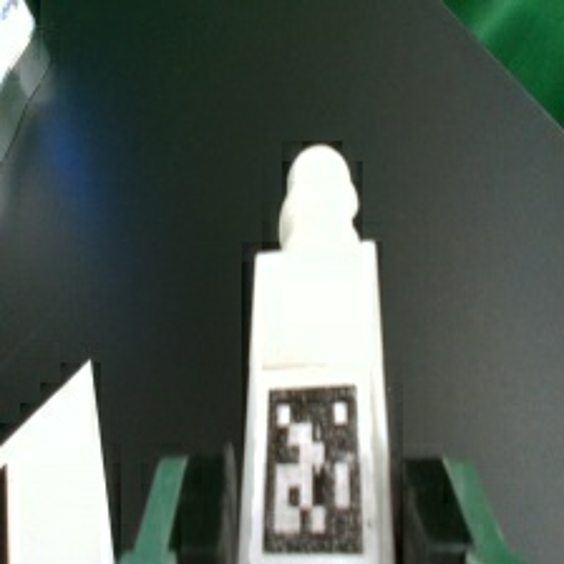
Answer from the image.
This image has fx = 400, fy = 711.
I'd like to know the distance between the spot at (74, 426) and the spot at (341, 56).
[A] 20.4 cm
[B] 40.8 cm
[A] 20.4 cm
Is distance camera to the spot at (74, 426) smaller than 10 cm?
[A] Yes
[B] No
[B] No
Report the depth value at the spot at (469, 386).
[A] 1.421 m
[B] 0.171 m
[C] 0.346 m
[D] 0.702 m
[B] 0.171 m
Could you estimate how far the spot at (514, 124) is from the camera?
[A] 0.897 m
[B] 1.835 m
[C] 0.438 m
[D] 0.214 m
[D] 0.214 m
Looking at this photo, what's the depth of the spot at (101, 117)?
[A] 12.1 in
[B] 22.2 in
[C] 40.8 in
[A] 12.1 in
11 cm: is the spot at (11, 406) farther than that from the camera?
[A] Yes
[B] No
[A] Yes
